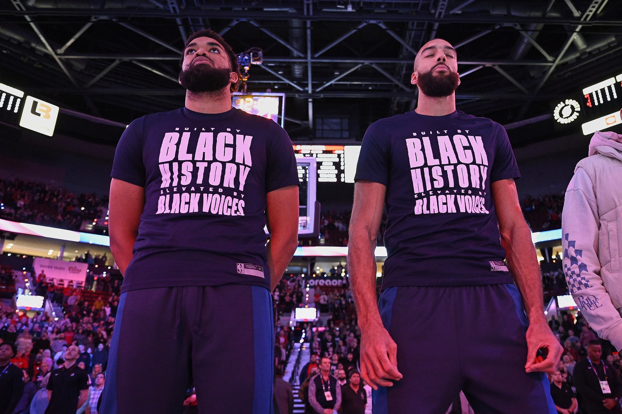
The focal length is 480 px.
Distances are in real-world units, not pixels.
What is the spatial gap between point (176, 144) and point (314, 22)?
16.4m

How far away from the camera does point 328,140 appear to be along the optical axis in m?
24.3

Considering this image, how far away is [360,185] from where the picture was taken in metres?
2.21

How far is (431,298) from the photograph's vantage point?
1.87m

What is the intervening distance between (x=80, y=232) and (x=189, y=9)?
14.0 m

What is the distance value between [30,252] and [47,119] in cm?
1081

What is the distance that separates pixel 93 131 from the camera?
2434cm

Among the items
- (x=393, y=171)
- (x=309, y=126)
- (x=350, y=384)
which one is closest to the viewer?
(x=393, y=171)

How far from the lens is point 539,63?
675 inches

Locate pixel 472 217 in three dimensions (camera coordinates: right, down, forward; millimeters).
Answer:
(681, 44, 2031)

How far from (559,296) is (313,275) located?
11371 millimetres

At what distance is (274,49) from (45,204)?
13.8 metres

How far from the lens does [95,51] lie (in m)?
21.5

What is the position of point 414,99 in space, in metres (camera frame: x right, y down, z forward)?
(4.15, -4.30, 19.38)

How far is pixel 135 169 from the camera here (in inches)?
88.9

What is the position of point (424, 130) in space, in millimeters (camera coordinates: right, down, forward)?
(530, -356, 2248)

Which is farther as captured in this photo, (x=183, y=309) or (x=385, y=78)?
(x=385, y=78)

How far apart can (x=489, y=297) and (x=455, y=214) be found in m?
0.36

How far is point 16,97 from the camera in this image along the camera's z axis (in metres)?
17.0

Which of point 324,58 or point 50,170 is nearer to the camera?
point 324,58

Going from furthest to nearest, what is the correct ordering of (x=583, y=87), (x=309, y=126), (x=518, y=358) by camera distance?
(x=309, y=126) > (x=583, y=87) > (x=518, y=358)

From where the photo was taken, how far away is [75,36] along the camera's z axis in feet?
51.9

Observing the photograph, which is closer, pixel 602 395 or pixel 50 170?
pixel 602 395
